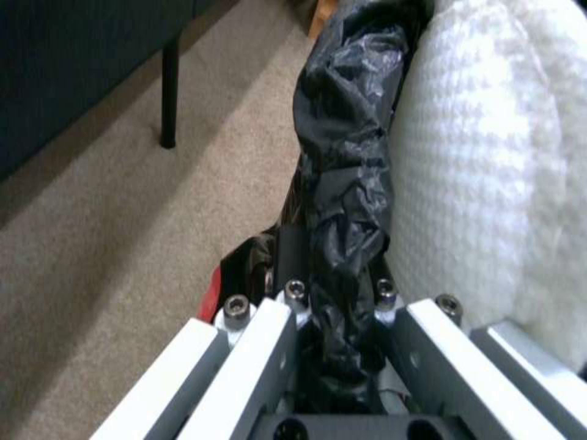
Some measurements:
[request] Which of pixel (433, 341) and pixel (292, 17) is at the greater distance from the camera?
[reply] pixel (292, 17)
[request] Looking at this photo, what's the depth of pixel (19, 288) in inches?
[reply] about 14.0 inches
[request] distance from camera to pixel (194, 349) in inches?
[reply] about 3.0 inches
